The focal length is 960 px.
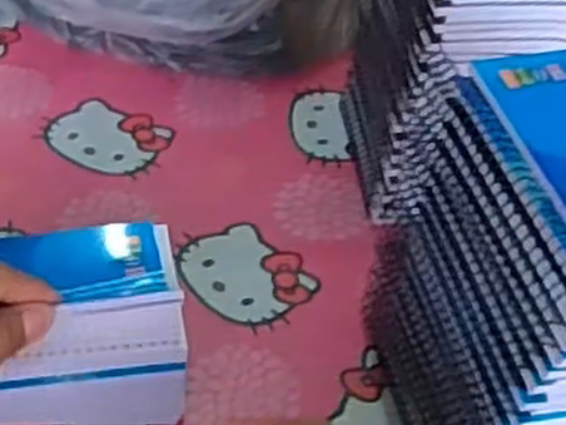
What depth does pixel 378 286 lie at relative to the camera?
575 millimetres

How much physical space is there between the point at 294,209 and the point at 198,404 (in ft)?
0.564

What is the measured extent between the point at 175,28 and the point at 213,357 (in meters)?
0.272

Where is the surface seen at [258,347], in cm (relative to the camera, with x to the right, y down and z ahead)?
(-1.6, 8.2, 58.5)

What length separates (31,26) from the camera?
776mm

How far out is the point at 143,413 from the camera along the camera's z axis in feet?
1.774

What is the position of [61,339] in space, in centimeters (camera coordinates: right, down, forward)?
(-10.9, 6.2, 46.3)

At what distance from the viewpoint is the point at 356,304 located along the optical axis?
612mm

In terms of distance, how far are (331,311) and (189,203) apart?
12.7cm

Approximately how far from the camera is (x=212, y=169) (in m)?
0.687

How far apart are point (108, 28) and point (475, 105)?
380 millimetres

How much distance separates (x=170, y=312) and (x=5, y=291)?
0.297ft

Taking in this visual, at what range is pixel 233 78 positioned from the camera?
2.517 feet

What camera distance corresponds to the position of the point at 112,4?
2.334 ft

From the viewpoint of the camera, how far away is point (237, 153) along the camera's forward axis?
27.65 inches

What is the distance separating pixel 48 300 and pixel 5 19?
1.323 feet

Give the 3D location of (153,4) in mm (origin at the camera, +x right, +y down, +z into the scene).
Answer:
(-96, -153, 710)

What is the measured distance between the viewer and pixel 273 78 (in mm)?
771
